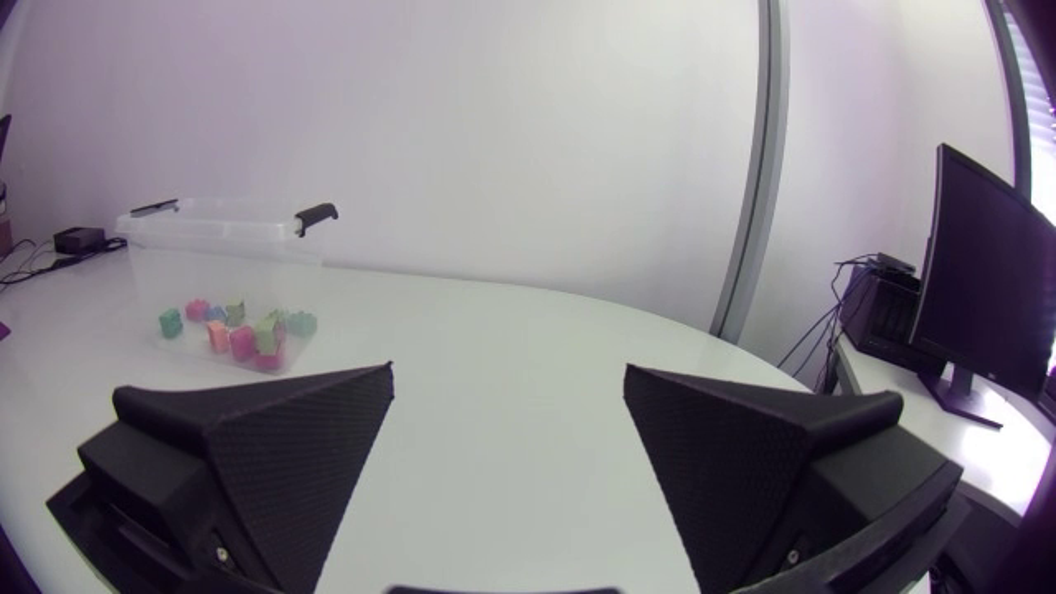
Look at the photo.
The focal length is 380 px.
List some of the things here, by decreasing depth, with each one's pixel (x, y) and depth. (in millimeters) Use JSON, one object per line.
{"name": "small colorful block", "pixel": [299, 324], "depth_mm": 398}
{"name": "small colorful block", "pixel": [264, 362], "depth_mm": 351}
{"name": "small colorful block", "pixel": [243, 347], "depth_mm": 341}
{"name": "small colorful block", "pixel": [269, 332], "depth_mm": 339}
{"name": "small colorful block", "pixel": [218, 334], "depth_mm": 331}
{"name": "small colorful block", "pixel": [235, 312], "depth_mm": 324}
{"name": "small colorful block", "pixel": [197, 309], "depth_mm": 316}
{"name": "clear plastic storage box", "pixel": [221, 281], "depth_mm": 308}

